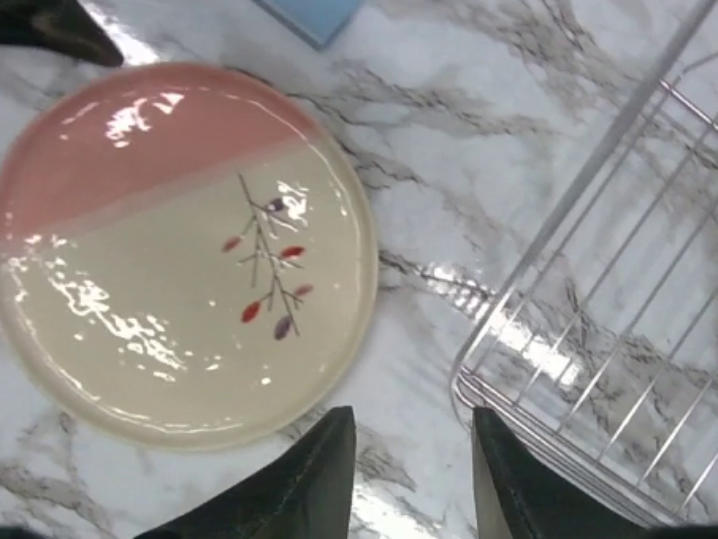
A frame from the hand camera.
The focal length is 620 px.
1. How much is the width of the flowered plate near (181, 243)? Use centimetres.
I'd put it at 21.0 centimetres.
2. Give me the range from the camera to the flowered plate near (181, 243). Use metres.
About 0.342 metres.
